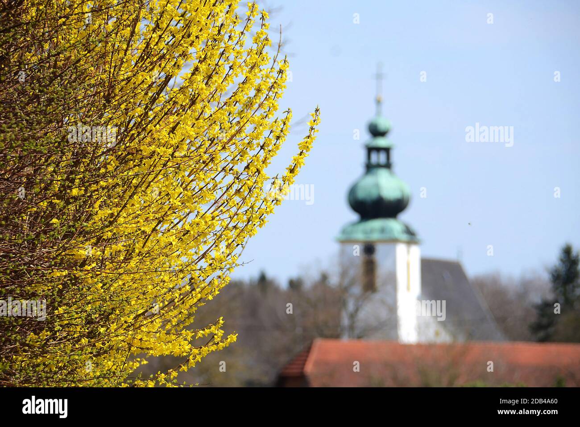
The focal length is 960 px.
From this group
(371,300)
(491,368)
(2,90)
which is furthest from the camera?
(371,300)

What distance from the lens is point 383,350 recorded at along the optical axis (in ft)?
140

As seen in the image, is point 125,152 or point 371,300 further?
point 371,300

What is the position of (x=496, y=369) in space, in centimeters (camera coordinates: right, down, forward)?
(815, 614, 3772)

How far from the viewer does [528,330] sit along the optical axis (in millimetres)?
68438

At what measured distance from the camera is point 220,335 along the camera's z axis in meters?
6.67

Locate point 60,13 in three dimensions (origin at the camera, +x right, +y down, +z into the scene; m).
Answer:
(-1.47, -1.29, 6.16)

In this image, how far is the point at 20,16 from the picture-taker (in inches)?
239

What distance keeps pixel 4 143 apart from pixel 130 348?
1714mm

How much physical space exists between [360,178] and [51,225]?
57.4 metres

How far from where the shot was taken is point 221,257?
6.50 meters

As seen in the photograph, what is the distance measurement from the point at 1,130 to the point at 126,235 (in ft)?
3.64

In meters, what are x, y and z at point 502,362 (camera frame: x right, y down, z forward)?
(8.86, 6.19, 39.88)

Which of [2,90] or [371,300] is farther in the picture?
[371,300]

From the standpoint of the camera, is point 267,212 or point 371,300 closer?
point 267,212

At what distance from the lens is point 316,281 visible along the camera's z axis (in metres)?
62.8

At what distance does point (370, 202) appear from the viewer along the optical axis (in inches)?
2530

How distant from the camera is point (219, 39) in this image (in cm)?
650

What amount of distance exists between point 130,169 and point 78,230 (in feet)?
2.04

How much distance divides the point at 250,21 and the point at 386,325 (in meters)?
58.5

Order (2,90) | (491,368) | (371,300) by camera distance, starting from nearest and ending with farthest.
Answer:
(2,90) < (491,368) < (371,300)

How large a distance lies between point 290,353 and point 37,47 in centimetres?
5724

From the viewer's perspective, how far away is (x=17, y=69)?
605 cm
